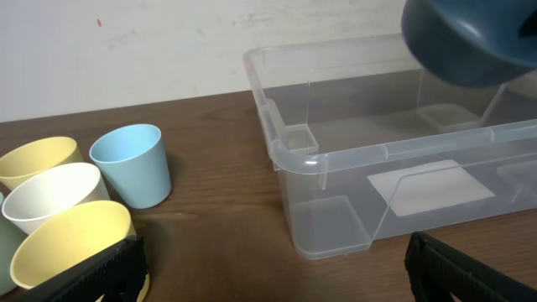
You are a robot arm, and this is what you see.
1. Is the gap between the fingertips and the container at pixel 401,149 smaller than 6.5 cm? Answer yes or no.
no
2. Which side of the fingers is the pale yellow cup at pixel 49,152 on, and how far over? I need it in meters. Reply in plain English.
The left/right displacement of the pale yellow cup at pixel 49,152 relative to the tool tip is 0.263 m left.
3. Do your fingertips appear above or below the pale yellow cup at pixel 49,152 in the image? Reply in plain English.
The fingertips appear below the pale yellow cup at pixel 49,152 in the image.
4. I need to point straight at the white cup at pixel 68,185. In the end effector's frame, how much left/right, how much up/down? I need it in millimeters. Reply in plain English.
Aligning the claw with the white cup at pixel 68,185 in the gripper's own frame takes 212 mm left and 85 mm down.
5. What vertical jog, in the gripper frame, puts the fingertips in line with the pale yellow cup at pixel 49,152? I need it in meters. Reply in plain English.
The gripper's vertical error to the pale yellow cup at pixel 49,152, expressed in its own frame, is 0.070 m down.
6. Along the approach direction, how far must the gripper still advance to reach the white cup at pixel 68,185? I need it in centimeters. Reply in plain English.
In the pointing direction, the distance still to close between the jaws and the white cup at pixel 68,185 is 16.7 cm.
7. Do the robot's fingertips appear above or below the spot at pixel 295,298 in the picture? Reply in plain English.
The robot's fingertips appear above the spot at pixel 295,298 in the picture.
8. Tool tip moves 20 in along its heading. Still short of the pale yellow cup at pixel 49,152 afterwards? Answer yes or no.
no
